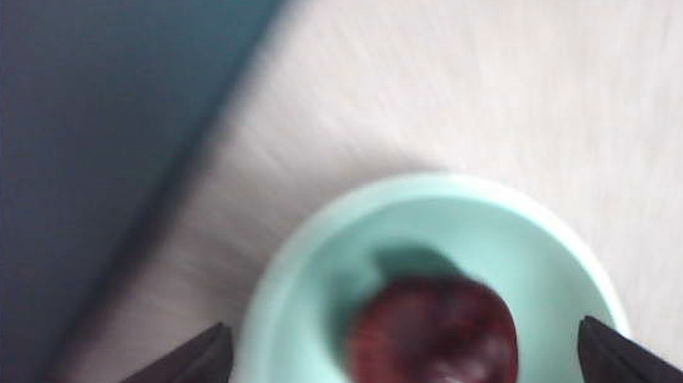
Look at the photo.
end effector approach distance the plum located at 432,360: 44 millimetres
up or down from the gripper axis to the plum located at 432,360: down
